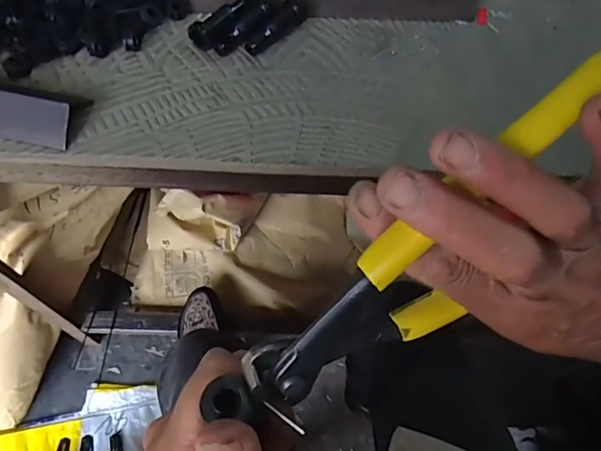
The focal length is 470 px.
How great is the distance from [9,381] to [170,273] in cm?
34.7

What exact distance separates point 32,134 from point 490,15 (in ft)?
1.435

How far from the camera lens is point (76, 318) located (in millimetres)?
970

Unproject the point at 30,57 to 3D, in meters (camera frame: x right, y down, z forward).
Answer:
(-0.228, -0.142, 0.386)

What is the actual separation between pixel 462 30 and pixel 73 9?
36.6 centimetres

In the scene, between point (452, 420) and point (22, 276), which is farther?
point (22, 276)

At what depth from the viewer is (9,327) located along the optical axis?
811 mm

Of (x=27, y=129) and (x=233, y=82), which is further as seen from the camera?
(x=233, y=82)

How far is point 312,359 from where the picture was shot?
174 mm

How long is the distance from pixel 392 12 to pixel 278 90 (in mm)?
155

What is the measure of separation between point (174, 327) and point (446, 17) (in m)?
0.783

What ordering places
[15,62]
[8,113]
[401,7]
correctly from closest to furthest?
[8,113] → [15,62] → [401,7]

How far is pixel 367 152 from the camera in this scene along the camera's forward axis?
37.8 centimetres

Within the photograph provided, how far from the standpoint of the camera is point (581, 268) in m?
0.170

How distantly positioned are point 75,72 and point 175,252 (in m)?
0.678

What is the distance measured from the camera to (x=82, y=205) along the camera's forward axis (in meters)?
0.773

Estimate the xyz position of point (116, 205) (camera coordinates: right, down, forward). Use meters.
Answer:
(-0.320, -0.036, 0.817)

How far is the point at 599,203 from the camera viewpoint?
0.166 metres

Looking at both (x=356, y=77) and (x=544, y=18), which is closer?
(x=356, y=77)

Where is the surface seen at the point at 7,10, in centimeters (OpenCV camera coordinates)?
(-25.1, -18.4, 38.9)

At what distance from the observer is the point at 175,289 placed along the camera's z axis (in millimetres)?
1028

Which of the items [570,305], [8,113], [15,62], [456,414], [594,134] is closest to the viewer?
[594,134]

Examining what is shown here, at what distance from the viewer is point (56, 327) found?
950 mm
